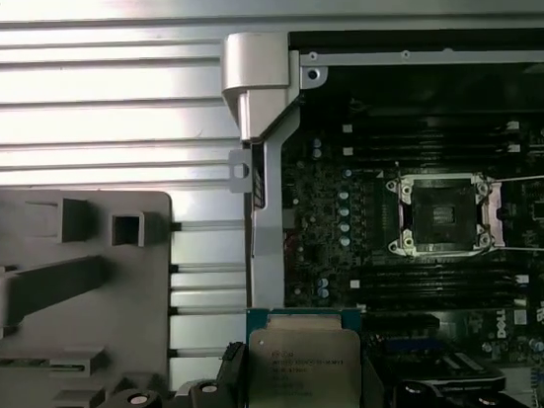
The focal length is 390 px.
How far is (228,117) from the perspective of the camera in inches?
14.84

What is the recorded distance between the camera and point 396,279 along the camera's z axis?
0.350 metres

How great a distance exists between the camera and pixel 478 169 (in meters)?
0.352

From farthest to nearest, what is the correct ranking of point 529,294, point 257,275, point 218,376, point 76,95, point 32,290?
point 76,95, point 529,294, point 32,290, point 257,275, point 218,376

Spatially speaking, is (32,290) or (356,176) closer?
(32,290)

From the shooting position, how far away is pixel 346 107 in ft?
1.067

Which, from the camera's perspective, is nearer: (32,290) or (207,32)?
(32,290)

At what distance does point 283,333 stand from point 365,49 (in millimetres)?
150

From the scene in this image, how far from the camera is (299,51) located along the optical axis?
0.208 meters

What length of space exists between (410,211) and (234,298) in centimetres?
18.2

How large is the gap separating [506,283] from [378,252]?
11.8 cm

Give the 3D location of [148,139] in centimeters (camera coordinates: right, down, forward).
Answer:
(-11.8, -6.1, 37.7)

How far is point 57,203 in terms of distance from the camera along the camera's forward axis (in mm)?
332

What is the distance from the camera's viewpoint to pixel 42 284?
0.272m

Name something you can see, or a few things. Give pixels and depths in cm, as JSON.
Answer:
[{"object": "socket", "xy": [441, 217], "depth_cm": 35.1}, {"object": "cpu", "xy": [303, 378], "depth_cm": 14.7}]

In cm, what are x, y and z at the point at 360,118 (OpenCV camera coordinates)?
(8.1, -7.8, 35.5)

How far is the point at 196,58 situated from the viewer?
0.379 m

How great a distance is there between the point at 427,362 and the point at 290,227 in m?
0.152
